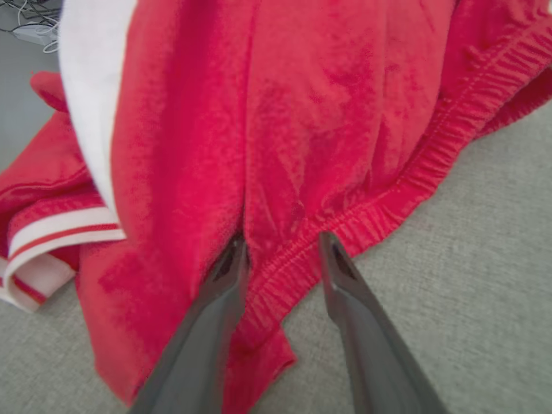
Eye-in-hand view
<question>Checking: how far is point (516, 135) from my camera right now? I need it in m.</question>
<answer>0.14</answer>
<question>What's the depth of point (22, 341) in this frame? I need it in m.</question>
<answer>0.11</answer>
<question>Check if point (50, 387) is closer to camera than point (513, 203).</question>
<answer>yes</answer>
